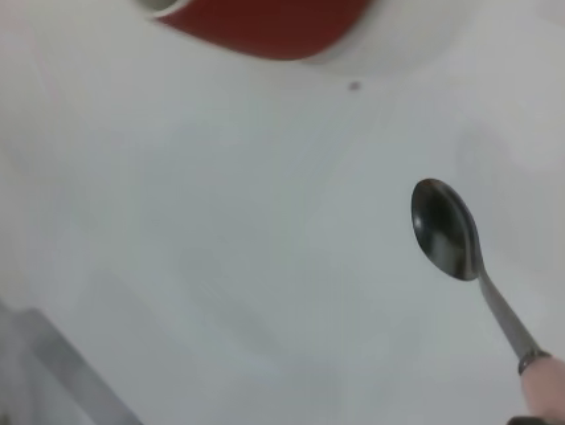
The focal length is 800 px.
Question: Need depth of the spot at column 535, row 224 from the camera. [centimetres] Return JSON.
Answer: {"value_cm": 30}

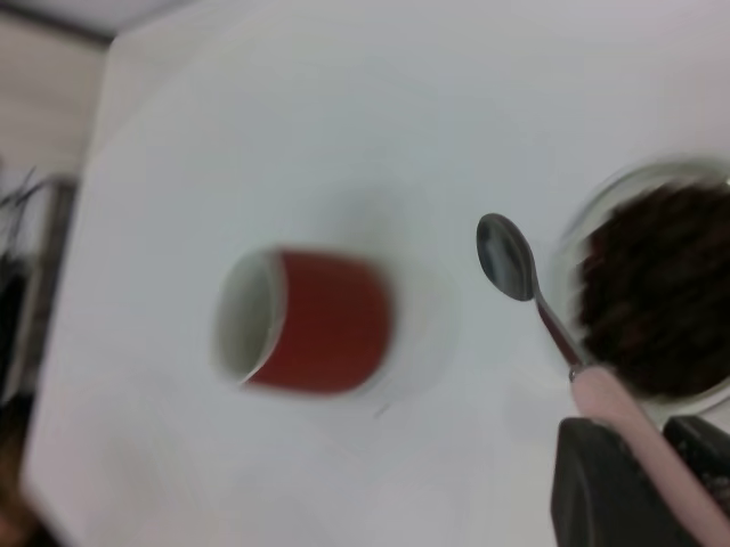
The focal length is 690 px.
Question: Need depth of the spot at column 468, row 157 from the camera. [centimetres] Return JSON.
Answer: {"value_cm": 42}

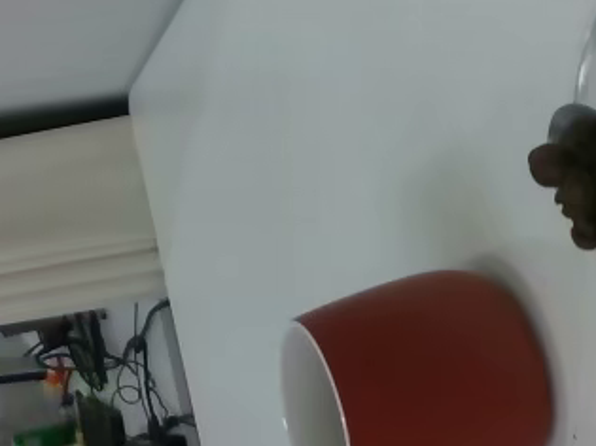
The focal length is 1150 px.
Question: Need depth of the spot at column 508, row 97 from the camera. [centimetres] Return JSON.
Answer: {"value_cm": 44}

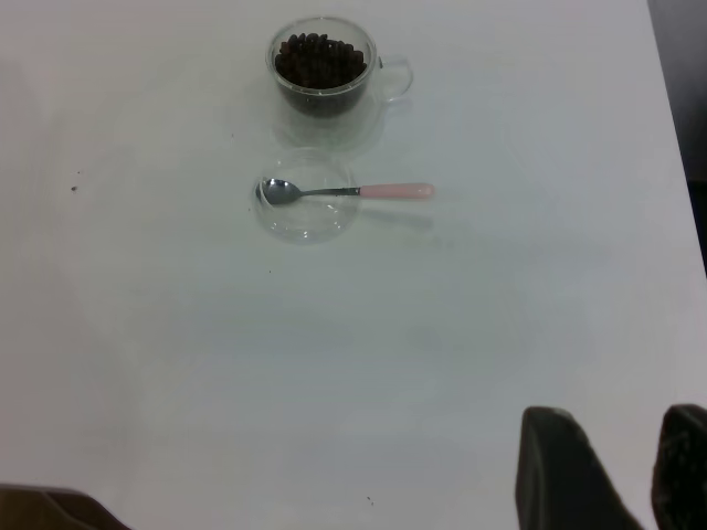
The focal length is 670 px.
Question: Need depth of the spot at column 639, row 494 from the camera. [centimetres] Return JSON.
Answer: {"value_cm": 44}

